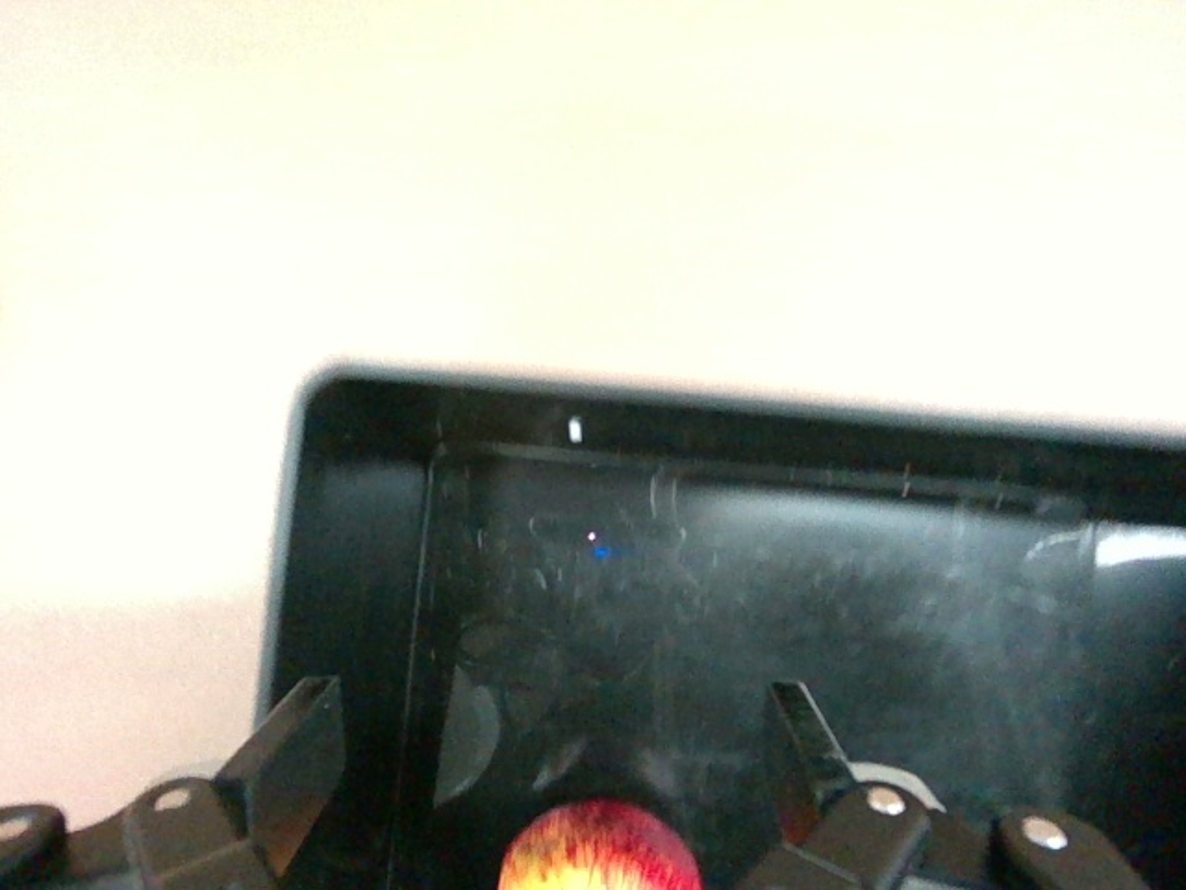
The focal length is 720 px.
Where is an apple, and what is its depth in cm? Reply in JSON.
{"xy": [597, 850], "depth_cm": 20.8}
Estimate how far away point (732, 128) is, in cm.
28.4
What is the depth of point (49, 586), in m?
0.276
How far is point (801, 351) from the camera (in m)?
0.274
